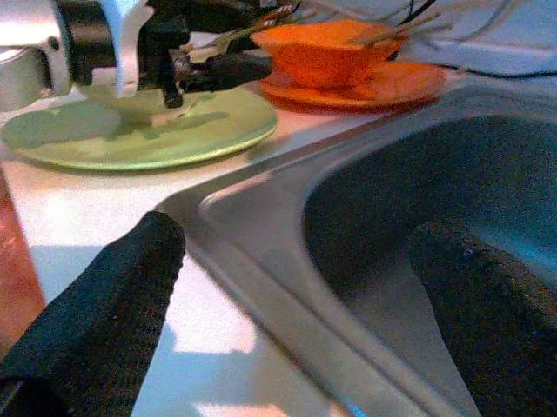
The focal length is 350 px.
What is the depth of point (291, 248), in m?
0.188
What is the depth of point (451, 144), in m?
0.356
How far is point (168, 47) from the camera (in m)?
0.227
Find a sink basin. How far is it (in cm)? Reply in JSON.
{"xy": [300, 232], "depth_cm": 20.7}
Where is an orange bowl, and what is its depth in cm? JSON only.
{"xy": [310, 56], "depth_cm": 36.4}
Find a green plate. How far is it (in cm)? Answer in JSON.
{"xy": [83, 135], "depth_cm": 30.4}
